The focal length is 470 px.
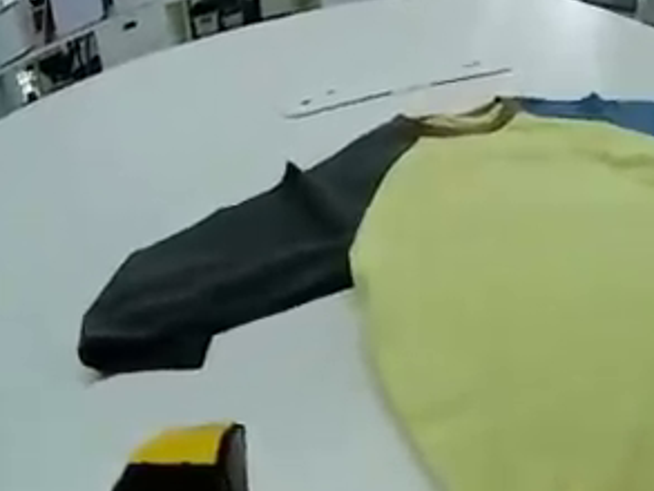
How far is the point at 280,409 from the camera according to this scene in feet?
0.808

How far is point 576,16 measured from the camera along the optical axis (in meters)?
0.745

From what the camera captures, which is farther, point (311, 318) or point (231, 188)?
point (231, 188)

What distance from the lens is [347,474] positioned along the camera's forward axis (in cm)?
20.9

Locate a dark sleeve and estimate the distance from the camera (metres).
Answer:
(228, 280), 0.321 metres

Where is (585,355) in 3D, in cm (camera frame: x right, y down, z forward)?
(13.5, 6.1, 21.9)

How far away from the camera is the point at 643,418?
0.597 feet

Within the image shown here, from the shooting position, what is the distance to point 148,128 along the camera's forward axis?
23.90 inches

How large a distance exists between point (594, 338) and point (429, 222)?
0.143 metres

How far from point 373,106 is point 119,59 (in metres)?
2.047

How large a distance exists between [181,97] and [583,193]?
1.915 ft

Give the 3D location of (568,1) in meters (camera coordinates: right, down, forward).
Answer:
(0.504, -0.565, 0.862)

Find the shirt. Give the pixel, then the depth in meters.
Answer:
(608,311), 0.236 meters

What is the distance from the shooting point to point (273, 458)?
0.738ft

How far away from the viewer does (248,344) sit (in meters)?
0.286

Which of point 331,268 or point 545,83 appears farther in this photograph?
point 545,83

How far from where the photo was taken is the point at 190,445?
0.328 ft

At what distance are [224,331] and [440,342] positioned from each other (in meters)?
0.138

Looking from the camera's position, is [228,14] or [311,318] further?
[228,14]
